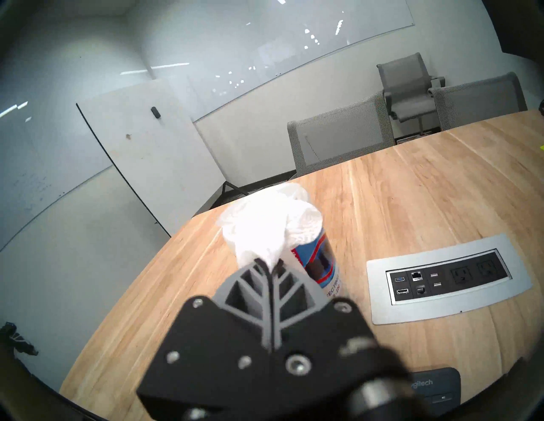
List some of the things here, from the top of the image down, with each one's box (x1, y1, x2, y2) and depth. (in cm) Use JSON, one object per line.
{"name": "wall-mounted whiteboard", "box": [128, 0, 414, 121], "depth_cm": 211.5}
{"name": "gray mesh chair", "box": [377, 53, 445, 134], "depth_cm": 172.7}
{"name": "white mobile whiteboard", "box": [78, 80, 225, 236], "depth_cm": 189.5}
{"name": "gray mesh chair", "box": [287, 91, 395, 179], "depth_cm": 82.3}
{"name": "blue can", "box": [291, 228, 341, 298], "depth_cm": 21.3}
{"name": "silver power outlet panel", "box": [367, 234, 532, 324], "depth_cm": 28.2}

